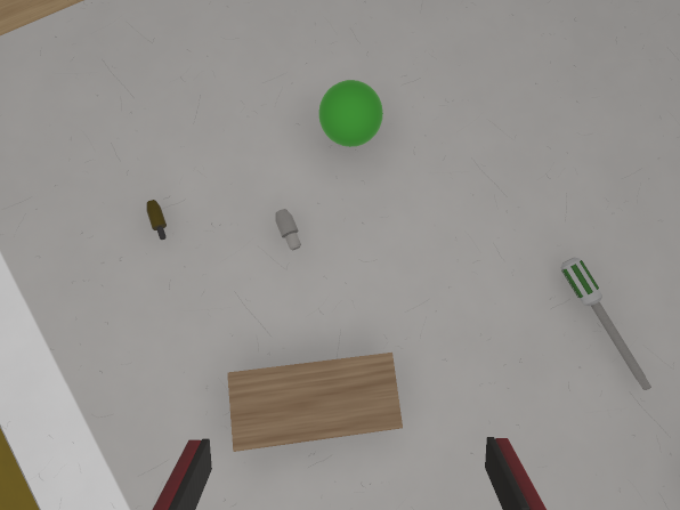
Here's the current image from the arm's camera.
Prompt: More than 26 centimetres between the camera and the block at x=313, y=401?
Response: Yep

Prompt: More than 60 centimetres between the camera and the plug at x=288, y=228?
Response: Nope

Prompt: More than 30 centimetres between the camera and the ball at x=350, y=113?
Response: Yep

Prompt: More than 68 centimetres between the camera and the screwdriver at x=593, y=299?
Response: Nope

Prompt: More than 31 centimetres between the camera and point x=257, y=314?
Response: Yep

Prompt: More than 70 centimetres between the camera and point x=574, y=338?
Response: Nope

